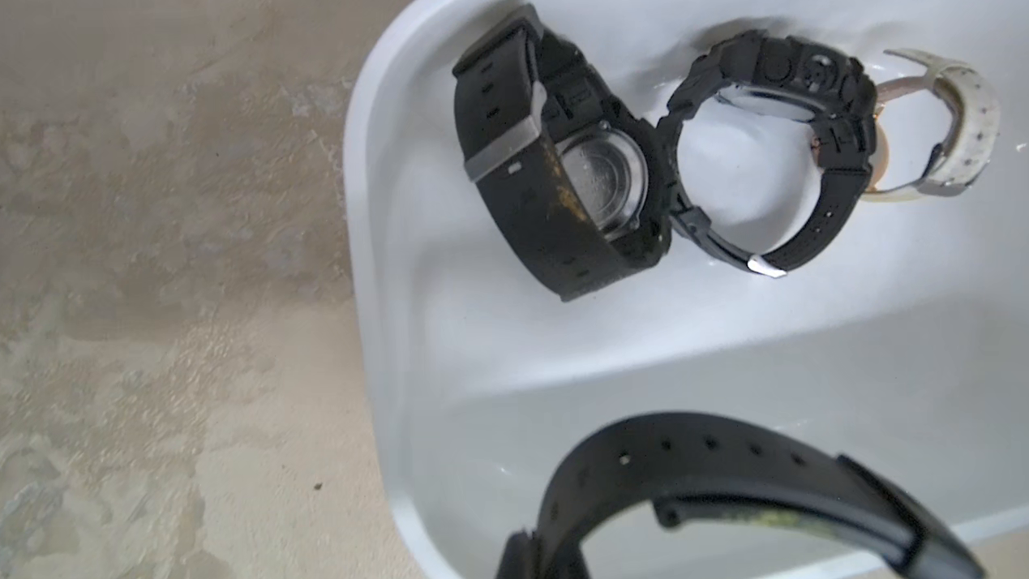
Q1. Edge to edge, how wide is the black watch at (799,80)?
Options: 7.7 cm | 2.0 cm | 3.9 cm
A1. 7.7 cm

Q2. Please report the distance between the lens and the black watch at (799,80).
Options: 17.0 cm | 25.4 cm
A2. 17.0 cm

